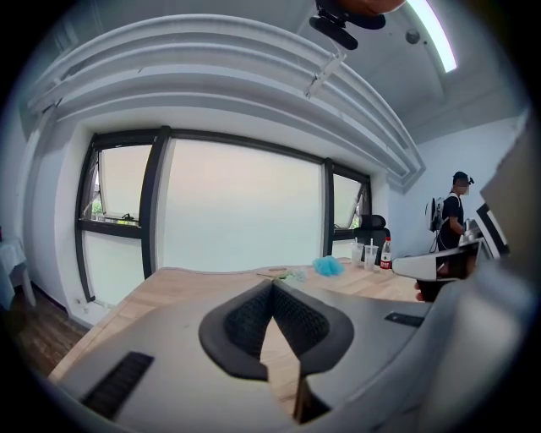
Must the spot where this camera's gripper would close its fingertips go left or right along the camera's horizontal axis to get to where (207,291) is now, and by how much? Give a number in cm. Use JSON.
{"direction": "left", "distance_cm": 25.2}

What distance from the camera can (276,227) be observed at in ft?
3.812

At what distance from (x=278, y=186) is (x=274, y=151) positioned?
34.7cm

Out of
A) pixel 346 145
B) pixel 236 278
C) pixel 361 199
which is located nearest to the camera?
pixel 236 278

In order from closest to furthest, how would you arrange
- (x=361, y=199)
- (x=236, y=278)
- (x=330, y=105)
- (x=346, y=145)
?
(x=236, y=278) < (x=330, y=105) < (x=346, y=145) < (x=361, y=199)

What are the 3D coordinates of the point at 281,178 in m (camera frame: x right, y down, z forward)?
(0.120, -0.359, 1.195)

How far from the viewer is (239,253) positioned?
104.0 cm

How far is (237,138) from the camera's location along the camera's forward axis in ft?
3.271

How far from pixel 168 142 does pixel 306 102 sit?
1189 mm

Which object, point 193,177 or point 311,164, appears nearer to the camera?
point 193,177

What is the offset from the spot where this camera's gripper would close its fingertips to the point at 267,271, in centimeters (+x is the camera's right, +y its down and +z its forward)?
(-1.9, 27.4, 60.1)

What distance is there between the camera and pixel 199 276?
21.38 inches

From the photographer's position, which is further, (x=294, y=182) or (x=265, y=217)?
(x=294, y=182)

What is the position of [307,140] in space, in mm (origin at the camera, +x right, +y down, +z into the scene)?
(339, -670, 1026)

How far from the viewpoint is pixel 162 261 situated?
32.19 inches

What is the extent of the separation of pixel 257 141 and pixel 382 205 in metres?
1.813

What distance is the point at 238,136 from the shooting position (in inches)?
39.31

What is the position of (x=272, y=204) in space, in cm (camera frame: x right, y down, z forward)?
(2.9, -10.0, 115.3)

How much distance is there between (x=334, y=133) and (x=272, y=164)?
0.699 meters

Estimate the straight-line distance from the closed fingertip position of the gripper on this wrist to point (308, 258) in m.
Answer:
1.301

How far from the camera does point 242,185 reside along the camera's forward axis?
41.83 inches

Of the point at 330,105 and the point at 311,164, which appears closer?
the point at 330,105

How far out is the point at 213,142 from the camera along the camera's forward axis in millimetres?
978

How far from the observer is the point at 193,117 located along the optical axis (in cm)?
71.2

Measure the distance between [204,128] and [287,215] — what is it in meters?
1.059

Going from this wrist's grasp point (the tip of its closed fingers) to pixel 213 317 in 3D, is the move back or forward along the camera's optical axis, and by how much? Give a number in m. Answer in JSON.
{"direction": "back", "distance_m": 0.057}

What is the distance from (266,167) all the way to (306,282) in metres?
0.988
